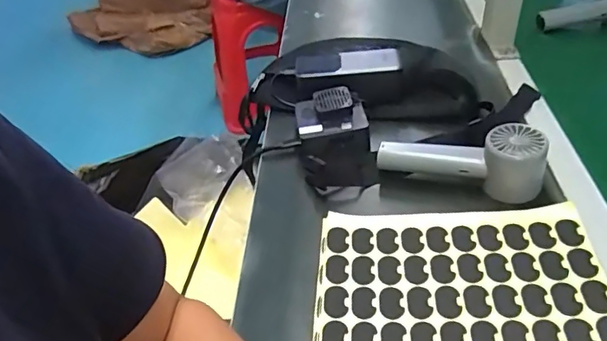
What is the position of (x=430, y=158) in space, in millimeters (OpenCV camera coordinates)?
(127, -12, 494)

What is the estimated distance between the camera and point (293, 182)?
543 millimetres

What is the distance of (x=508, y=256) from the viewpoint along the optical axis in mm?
410

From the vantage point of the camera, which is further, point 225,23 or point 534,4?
point 225,23

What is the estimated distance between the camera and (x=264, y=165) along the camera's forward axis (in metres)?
0.57

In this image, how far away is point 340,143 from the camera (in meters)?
0.54

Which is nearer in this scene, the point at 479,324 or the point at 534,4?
the point at 479,324

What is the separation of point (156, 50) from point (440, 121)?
2184 mm

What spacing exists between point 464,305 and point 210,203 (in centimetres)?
61.7

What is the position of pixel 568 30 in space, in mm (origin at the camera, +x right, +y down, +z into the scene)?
(395, -209, 728)

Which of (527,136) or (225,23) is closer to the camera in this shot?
(527,136)

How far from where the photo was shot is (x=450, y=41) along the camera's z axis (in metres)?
0.73

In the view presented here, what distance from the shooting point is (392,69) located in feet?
1.94

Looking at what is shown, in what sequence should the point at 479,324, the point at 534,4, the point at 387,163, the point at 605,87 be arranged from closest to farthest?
1. the point at 479,324
2. the point at 387,163
3. the point at 605,87
4. the point at 534,4

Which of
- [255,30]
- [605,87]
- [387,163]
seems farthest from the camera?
[255,30]

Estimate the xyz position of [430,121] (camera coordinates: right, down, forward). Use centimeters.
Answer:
(14.9, -5.8, 57.9)

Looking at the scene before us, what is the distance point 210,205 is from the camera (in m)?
0.92

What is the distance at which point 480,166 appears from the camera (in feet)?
1.55

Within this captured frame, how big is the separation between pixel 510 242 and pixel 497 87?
10.27 inches

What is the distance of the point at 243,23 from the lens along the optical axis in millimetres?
1752

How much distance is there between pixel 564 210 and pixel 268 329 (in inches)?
10.95

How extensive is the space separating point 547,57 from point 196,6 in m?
2.05

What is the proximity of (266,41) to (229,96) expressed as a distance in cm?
33.4
